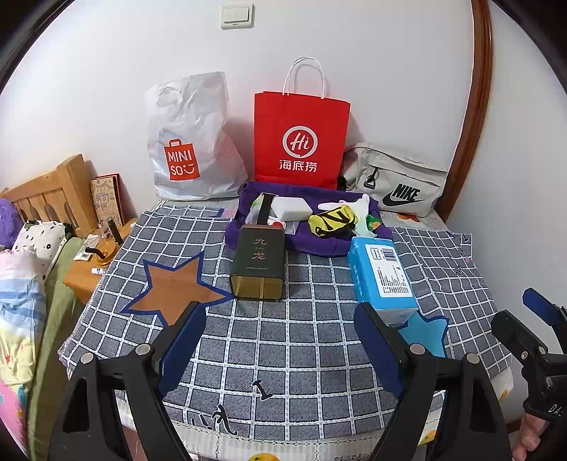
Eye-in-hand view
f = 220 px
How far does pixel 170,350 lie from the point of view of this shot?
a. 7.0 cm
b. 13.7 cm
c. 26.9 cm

a.

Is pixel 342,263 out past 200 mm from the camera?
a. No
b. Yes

b.

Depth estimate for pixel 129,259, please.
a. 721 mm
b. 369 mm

b.

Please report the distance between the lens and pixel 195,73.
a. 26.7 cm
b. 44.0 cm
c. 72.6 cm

b.

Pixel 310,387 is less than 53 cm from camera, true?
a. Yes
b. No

a.

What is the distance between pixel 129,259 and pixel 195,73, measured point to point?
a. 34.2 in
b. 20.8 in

b.

